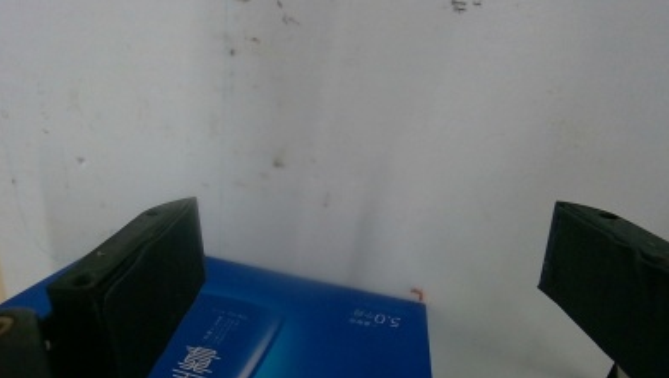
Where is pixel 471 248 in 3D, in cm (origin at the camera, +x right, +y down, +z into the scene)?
(9.2, 4.0, 25.0)

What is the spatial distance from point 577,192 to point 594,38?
88mm

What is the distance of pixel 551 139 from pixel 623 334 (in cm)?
17.6

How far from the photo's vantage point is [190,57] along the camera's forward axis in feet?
0.781

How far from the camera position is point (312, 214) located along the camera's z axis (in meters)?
0.260

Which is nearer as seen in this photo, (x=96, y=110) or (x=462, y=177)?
(x=462, y=177)

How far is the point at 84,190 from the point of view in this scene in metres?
0.286

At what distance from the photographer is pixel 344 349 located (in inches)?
8.48

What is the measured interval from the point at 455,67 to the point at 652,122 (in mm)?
115

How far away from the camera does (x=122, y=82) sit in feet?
0.824

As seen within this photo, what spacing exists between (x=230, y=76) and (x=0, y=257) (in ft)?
0.905

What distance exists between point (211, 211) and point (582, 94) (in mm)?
250

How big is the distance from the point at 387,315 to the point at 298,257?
75mm

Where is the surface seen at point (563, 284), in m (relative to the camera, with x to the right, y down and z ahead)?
(0.053, 0.022, 0.086)

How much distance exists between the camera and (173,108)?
25.1cm

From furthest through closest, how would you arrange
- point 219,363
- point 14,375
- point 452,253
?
point 452,253, point 219,363, point 14,375

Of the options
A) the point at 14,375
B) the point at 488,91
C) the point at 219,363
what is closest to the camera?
the point at 14,375

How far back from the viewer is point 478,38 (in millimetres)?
208

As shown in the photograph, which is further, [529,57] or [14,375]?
[529,57]

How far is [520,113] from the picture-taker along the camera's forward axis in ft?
0.714

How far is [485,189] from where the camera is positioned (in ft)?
0.771

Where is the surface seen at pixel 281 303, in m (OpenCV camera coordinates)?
(-0.035, 0.075, 0.245)

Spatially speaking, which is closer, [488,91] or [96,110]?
[488,91]
